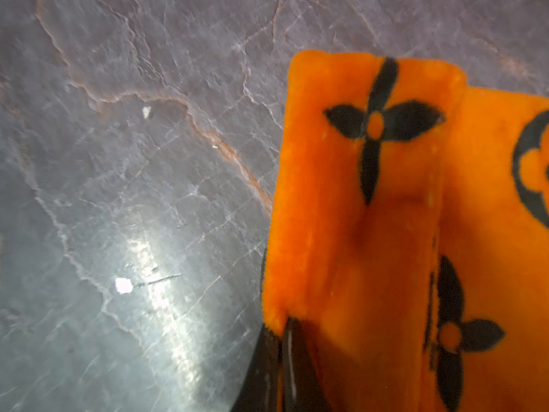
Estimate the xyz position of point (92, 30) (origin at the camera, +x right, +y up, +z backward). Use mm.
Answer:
(-98, 88, -124)

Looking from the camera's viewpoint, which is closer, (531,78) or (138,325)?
(138,325)

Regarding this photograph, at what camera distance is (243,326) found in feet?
0.359

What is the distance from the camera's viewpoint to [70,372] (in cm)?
10.4

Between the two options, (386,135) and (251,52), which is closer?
(386,135)

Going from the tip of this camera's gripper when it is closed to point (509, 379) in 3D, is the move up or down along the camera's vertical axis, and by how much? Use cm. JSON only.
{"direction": "down", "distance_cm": 1.9}

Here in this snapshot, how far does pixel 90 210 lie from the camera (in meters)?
0.113

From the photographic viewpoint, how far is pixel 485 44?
0.443ft

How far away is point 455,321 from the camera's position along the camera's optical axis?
99 millimetres

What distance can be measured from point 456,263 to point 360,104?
80mm

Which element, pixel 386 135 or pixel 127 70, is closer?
pixel 386 135

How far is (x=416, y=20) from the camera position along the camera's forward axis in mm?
135

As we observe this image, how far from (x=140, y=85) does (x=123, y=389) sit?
0.445ft

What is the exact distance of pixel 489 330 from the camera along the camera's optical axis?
3.92 inches

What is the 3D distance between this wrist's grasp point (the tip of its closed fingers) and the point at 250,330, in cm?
2.0

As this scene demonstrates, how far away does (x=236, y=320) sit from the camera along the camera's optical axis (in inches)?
4.31

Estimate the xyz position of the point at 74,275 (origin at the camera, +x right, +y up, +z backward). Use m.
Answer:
(-0.092, -0.030, -0.109)

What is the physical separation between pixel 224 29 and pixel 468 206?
0.152 metres

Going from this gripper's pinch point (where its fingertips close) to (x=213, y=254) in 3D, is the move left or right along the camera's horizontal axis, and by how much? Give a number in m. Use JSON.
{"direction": "left", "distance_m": 0.032}

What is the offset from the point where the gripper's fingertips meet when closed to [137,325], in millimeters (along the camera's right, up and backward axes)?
(-65, -1, -12)

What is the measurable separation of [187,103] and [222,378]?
0.415ft

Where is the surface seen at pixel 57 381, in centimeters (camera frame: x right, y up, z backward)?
(-9.5, -7.2, -10.3)

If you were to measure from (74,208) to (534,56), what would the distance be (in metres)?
0.269

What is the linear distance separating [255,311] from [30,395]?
101 mm

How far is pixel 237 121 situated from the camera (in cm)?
12.2
